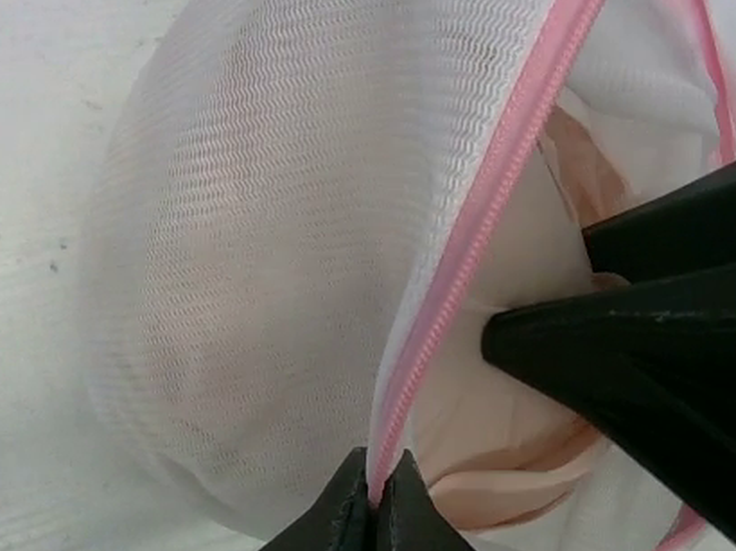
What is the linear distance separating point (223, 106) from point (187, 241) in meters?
0.029

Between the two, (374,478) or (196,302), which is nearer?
(374,478)

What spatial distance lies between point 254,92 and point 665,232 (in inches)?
4.00

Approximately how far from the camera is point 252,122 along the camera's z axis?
15.1 cm

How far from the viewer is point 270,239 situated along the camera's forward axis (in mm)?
157

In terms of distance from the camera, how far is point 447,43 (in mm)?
125

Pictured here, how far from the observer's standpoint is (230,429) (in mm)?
167

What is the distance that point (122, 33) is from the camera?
0.225 m

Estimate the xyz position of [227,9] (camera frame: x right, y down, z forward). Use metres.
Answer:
(-0.029, -0.055, 0.153)

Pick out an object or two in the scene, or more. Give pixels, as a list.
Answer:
- white mesh pouch (257,212)

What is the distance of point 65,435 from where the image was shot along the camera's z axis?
212 millimetres

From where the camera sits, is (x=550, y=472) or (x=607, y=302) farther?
(x=550, y=472)

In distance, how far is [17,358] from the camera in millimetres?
210

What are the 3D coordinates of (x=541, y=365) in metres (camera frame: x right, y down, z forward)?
(0.041, 0.021, 0.164)

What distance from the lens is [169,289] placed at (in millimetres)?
154

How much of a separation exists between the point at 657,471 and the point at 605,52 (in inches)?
4.60

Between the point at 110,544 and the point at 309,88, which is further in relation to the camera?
the point at 110,544

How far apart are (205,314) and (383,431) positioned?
0.189 ft
